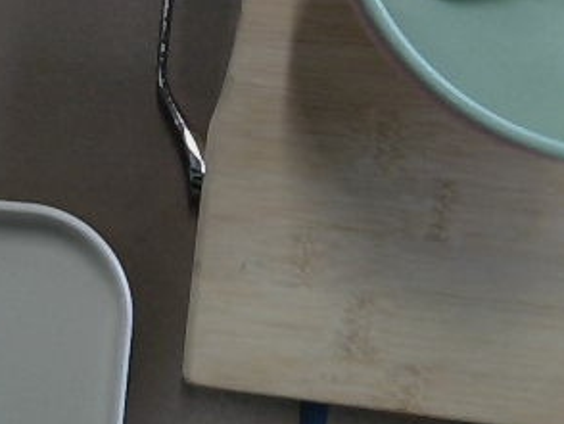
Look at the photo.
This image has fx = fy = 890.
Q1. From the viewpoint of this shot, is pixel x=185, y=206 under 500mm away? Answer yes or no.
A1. Yes.

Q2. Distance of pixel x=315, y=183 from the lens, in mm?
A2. The camera is 272mm from pixel x=315, y=183.

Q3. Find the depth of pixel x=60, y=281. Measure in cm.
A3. Roughly 28.1cm from the viewpoint.

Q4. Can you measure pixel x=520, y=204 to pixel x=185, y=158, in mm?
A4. Roughly 102mm.

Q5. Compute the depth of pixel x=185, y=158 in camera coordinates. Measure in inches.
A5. Its depth is about 11.0in.

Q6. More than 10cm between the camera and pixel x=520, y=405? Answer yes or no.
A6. Yes.

